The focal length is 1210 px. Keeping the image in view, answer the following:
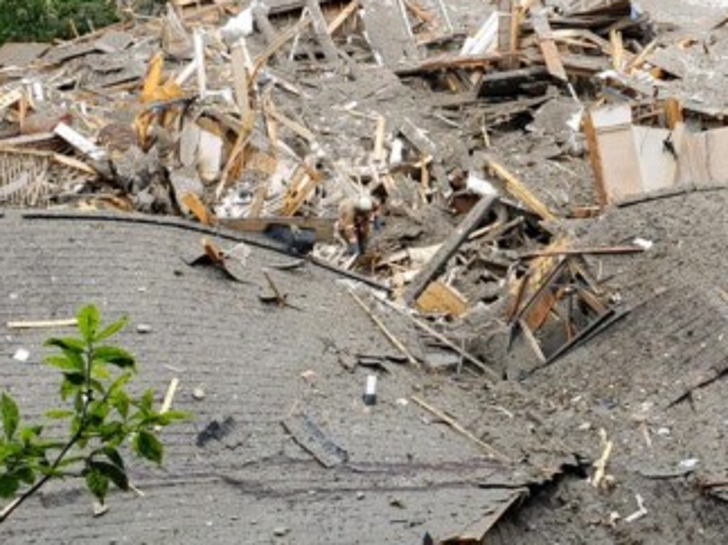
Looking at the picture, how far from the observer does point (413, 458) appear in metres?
8.68

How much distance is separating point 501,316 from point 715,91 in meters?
5.96

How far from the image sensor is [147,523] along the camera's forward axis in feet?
25.2

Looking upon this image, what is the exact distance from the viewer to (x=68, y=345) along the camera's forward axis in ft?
10.7

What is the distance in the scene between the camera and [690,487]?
887 centimetres

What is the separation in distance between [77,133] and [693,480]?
8.58 metres

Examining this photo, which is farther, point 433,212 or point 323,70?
point 323,70

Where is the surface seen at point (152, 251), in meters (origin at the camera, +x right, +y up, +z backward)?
(-1.69, 0.17, -10.01)

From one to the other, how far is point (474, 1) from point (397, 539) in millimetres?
14401

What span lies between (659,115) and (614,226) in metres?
4.09

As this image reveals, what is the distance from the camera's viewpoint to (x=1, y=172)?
46.4 ft

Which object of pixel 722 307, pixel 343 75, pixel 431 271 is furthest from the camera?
pixel 343 75

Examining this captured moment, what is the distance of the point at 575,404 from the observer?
1017cm

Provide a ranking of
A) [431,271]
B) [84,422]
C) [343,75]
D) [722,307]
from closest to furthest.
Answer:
[84,422] → [722,307] → [431,271] → [343,75]

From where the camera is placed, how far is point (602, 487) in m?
9.08

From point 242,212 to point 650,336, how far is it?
5031mm

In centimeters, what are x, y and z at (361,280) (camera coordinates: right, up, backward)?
(-1, -7, -1113)

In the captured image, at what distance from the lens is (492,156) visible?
1494cm

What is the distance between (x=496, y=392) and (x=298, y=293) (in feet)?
6.18

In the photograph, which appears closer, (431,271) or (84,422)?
(84,422)

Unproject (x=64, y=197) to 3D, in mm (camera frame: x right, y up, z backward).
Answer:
(-3265, 833, -13726)

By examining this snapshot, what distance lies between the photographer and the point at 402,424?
9104 mm

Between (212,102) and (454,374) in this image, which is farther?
(212,102)
